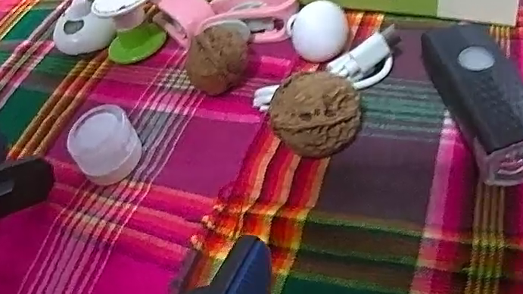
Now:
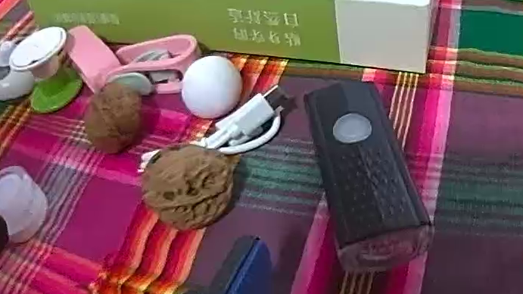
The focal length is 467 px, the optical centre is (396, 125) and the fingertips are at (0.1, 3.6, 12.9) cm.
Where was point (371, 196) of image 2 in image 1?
[509, 110]
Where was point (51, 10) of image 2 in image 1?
out of view
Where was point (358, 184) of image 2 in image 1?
[494, 101]
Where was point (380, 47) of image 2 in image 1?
[479, 0]
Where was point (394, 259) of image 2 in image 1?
out of view
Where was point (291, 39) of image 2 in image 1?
out of view
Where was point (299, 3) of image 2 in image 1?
out of view
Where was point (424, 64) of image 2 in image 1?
[515, 18]
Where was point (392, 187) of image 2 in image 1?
out of view
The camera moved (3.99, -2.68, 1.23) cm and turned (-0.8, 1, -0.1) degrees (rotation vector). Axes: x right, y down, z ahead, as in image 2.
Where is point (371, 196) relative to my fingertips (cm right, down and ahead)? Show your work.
Match in image 1: (509, 110)
Lens distortion: small
With the camera's turn undone = (509, 110) rotated by (0.8, -1, 0.1) degrees = (500, 104)
Parallax in x = 500 - 371 = 129 px
Pixels from centre = 500 - 396 = 104 px
Depth = (focal length * move right - pixels from centre * move ahead) / parallax = (467 * 3.99 - 104 * 1.23) / 129 = (1863.33 - 127.92) / 129 = 1735.41 / 129 = 13.5 cm
Right of the camera = (x - centre x) * depth / focal length = (371 - 396) * 13.5 / 467 = -0.7 cm
Down from the camera = (y - centre y) * depth / focal length = (196 - 125) * 13.5 / 467 = 2.1 cm
Offset = (right, down, depth) - fingertips = (-0.7, 2.1, 13.5) - (0.1, 3.6, 12.9) = (-0.8, -1.5, 0.6) cm
Between the fingers? maybe
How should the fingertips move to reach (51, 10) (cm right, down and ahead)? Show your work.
Match in image 1: out of view, so can't triangulate
Depth: about 20.8 cm
Right of the camera: about -19.8 cm
Down from the camera: about -6.6 cm
Offset = (right, down, depth) - fingertips = (-19.8, -6.6, 20.8) - (0.1, 3.6, 12.9) = (-19.9, -10.2, 7.9) cm
Between the fingers? no
